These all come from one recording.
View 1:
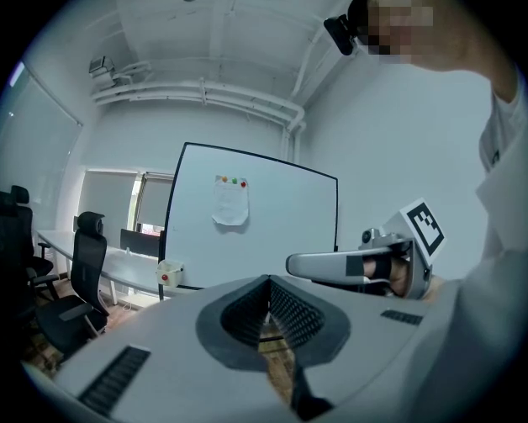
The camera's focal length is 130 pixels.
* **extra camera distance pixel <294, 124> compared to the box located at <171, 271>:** 1086 millimetres
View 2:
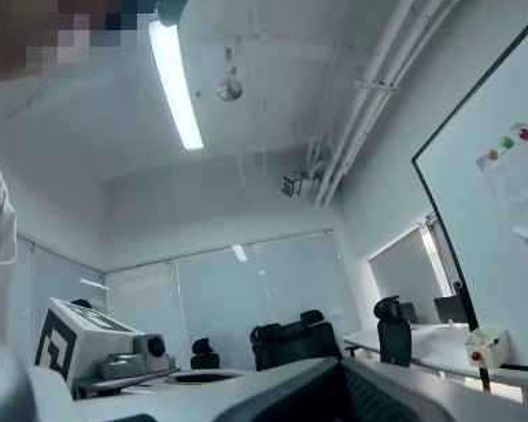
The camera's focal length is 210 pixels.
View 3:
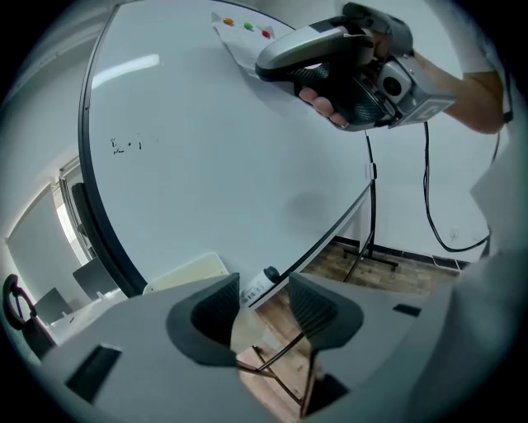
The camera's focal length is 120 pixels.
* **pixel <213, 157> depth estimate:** 168 millimetres
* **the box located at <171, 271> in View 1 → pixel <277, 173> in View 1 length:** 862 millimetres
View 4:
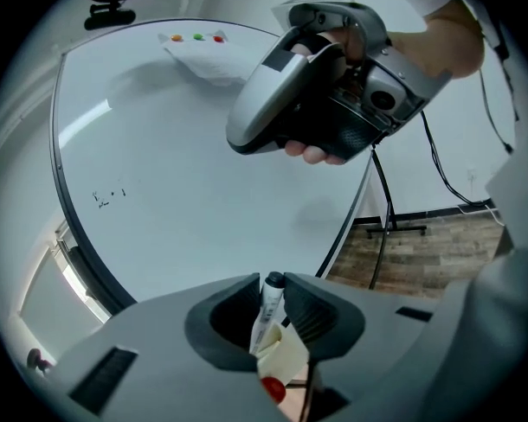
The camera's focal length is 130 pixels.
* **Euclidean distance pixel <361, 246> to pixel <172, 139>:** 1527 millimetres
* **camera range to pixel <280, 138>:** 100 millimetres
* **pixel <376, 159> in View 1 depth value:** 818 millimetres
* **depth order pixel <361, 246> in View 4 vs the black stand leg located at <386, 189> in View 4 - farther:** pixel <361, 246> in View 4
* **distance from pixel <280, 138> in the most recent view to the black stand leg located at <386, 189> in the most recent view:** 1161 millimetres
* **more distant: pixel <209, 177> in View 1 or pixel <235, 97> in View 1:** pixel <235, 97> in View 1
